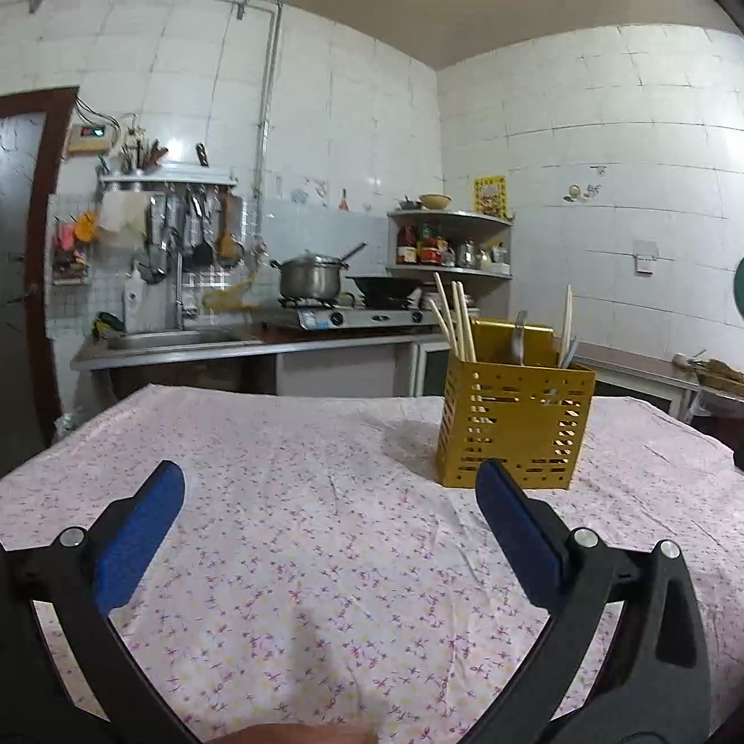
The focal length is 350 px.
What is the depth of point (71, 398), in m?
1.212
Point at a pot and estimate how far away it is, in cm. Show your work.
Pixel: (310, 274)
Endpoints: (318, 255), (327, 300)
Apparent size = sqrt((327 - 318)**2 + (300 - 255)**2) = 46 px
Real size ~ 17.8 cm
Distance = focal length * real size / apparent size = 350 * 17.8 / 46 = 135.4 cm
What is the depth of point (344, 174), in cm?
173.0
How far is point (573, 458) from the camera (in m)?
0.299
